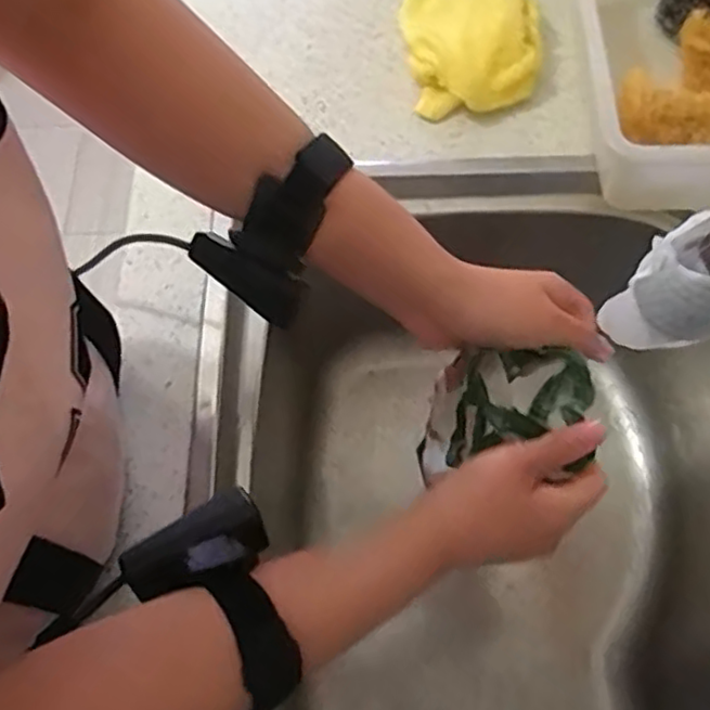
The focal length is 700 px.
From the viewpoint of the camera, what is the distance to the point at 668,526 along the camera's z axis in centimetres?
58.0

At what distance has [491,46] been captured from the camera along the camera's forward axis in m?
0.57

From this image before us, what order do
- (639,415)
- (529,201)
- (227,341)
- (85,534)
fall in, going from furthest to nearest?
(639,415) → (529,201) → (227,341) → (85,534)

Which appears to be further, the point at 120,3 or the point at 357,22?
the point at 357,22

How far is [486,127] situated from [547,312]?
0.23 m

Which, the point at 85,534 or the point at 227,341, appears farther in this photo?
the point at 227,341

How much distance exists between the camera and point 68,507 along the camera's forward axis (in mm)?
358

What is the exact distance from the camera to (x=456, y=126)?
580 millimetres

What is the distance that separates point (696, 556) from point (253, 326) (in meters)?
0.41

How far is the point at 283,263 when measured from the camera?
409 millimetres

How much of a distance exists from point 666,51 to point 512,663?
53.3 cm

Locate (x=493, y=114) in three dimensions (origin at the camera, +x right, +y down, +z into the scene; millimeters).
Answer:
(112, -186, 576)

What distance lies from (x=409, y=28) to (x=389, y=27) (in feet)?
0.07

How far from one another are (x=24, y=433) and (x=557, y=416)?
0.27 meters

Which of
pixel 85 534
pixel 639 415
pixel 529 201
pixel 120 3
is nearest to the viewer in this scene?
pixel 120 3

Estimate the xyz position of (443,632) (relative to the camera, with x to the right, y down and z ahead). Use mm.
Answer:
(81, 249, 596)

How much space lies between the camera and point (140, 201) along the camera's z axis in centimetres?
58.4

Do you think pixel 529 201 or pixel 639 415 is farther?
pixel 639 415

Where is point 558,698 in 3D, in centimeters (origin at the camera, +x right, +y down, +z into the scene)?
(17.5, 29.3, 55.5)

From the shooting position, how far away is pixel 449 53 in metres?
0.57

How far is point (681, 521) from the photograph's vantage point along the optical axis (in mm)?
572

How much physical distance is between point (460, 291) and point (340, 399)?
309 millimetres

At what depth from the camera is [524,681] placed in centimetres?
56.9
